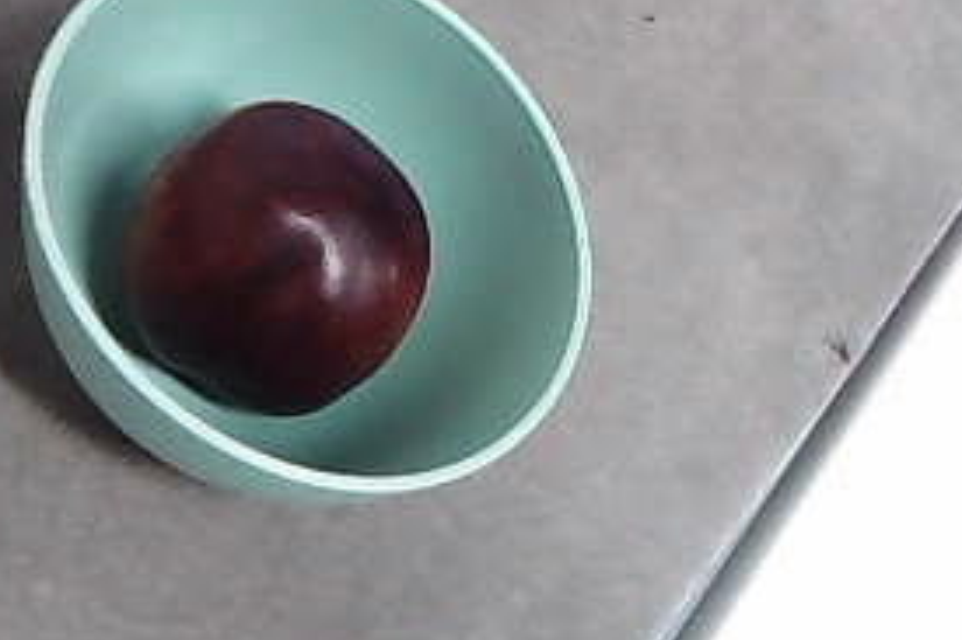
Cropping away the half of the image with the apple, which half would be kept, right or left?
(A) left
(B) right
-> B
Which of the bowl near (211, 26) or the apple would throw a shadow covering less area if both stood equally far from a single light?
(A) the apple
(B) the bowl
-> A
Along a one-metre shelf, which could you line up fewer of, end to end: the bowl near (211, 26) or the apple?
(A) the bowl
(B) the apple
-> A
